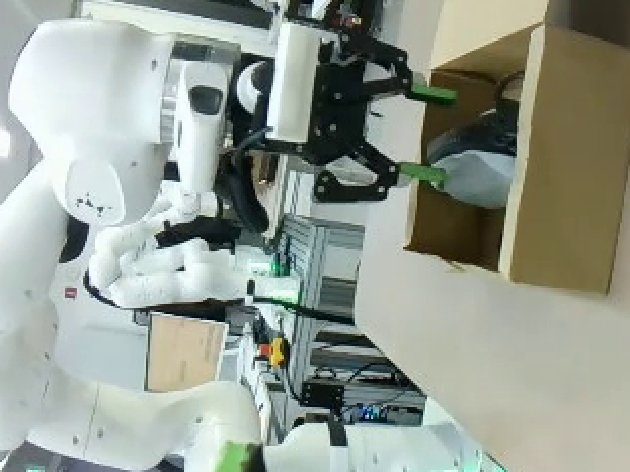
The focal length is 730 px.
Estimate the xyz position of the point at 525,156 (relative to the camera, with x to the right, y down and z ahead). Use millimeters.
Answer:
(140, -53, 475)

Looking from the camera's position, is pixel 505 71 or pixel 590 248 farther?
pixel 505 71

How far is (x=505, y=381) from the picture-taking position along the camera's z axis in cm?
63.7

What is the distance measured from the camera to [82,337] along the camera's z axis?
6.071 metres

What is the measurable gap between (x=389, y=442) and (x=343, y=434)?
0.220 feet

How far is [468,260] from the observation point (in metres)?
0.725

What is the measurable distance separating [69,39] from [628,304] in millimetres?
451

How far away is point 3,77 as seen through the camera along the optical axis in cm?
450.5

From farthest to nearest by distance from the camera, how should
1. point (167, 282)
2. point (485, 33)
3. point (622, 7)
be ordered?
point (167, 282)
point (485, 33)
point (622, 7)

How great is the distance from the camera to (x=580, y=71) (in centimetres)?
47.6

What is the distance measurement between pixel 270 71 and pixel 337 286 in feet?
7.346

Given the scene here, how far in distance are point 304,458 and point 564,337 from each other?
50.4 cm

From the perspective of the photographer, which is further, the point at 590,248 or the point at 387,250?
the point at 387,250

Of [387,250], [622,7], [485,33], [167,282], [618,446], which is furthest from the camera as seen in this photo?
[167,282]

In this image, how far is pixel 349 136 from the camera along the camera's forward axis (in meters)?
0.567

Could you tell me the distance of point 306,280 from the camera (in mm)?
2539

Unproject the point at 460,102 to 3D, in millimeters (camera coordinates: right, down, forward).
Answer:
(142, -133, 706)

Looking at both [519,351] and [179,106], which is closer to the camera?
[179,106]

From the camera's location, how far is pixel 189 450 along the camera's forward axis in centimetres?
98.5

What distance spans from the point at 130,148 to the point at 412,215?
290 mm

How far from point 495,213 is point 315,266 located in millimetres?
1892

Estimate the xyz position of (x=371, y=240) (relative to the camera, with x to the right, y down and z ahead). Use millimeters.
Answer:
(90, 7, 1173)

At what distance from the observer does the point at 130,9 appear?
232.14 inches
